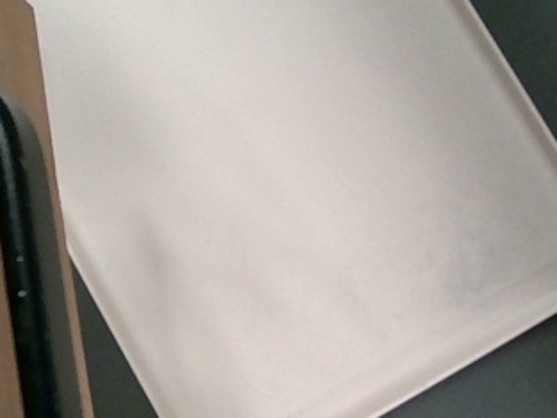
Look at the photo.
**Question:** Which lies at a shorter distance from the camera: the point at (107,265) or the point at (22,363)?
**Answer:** point at (22,363)

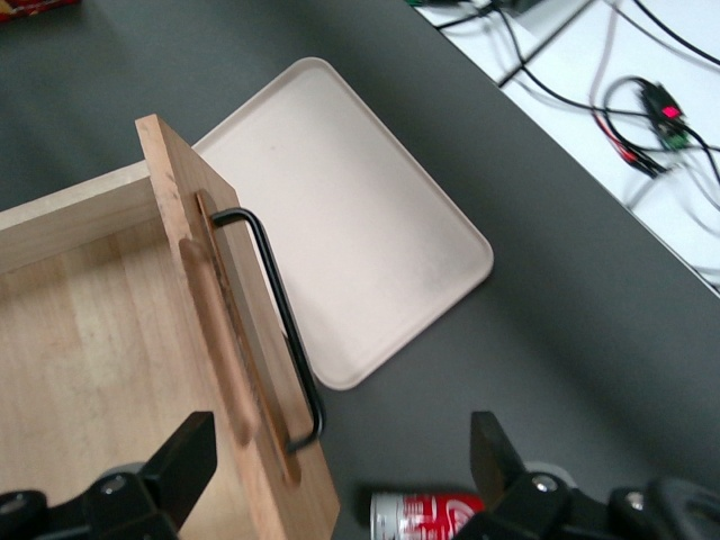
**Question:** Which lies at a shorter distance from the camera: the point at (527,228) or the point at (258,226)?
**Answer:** point at (258,226)

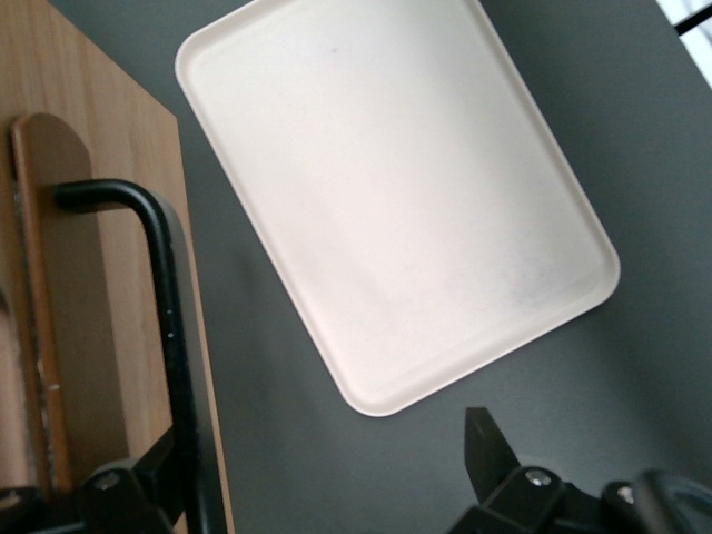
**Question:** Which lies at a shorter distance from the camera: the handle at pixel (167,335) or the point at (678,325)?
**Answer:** handle at pixel (167,335)

